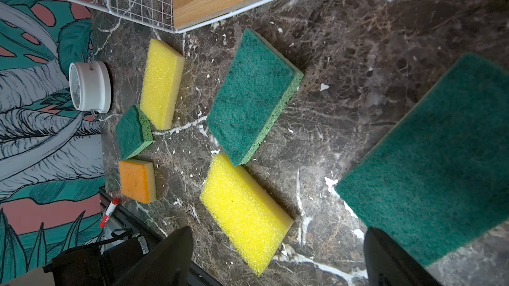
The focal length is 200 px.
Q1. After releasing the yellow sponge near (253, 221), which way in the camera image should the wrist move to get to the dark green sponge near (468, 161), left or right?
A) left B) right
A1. B

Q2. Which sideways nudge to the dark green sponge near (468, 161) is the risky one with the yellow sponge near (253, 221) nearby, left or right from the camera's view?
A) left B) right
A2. A

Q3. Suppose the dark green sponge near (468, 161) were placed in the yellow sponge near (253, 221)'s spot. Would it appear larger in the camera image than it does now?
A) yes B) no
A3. B

